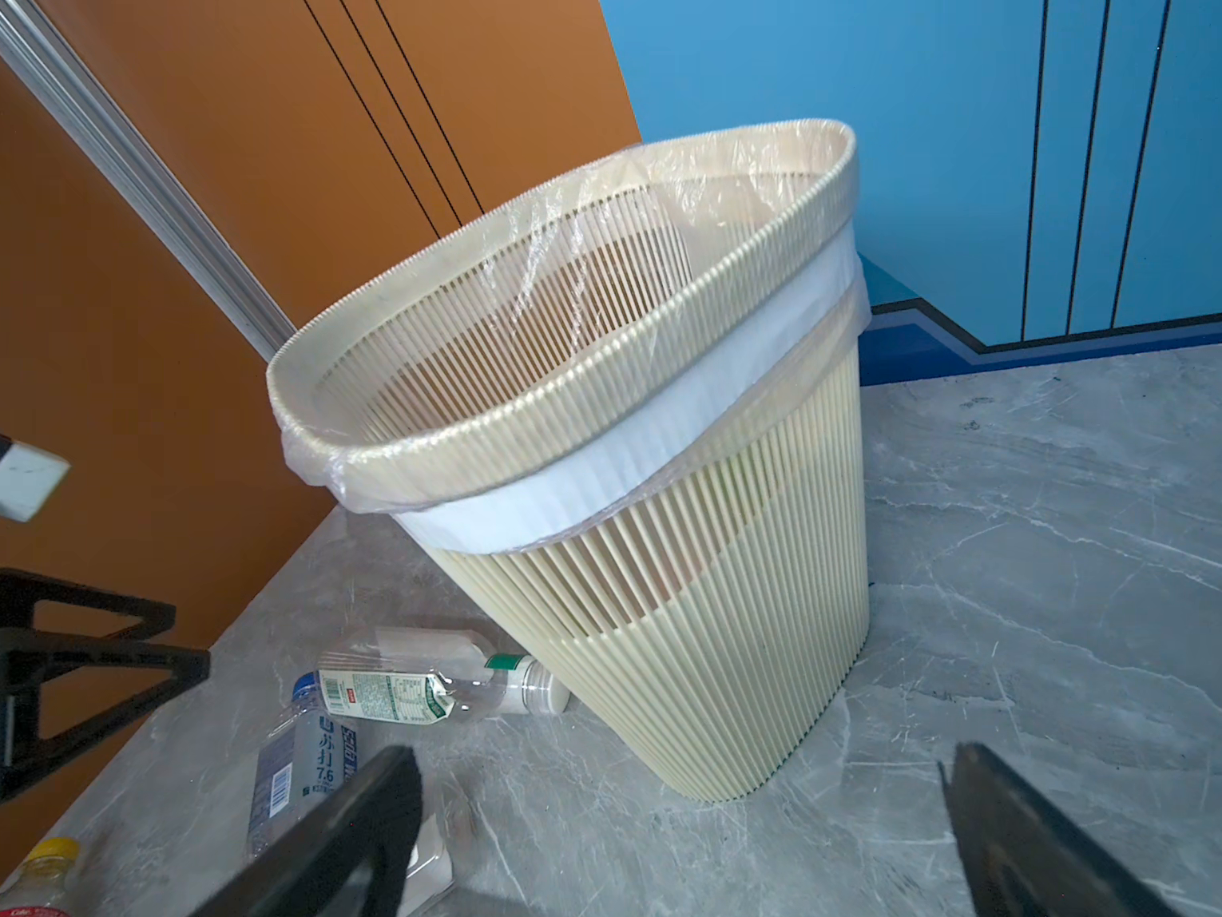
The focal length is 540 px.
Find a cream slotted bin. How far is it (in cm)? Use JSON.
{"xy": [585, 391], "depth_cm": 14.4}
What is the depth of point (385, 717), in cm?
42.5
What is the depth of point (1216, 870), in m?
0.250
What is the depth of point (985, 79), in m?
0.416
